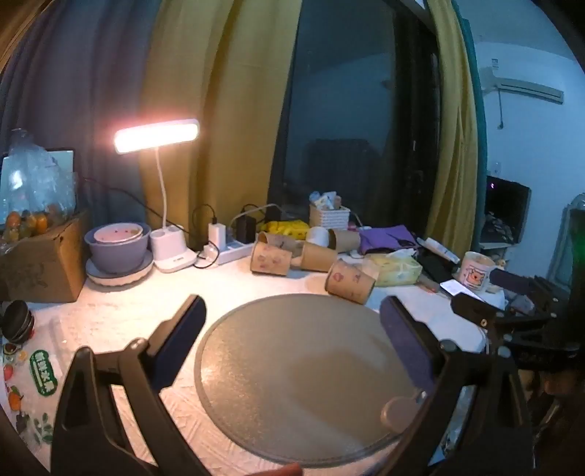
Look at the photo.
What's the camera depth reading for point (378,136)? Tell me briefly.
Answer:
I'd say 93.2 cm.
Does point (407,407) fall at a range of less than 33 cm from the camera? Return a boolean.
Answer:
True
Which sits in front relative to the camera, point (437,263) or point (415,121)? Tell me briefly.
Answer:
Point (437,263).
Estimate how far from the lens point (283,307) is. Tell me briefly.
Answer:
Roughly 37.7 cm.
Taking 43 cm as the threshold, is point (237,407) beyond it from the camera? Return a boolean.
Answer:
False
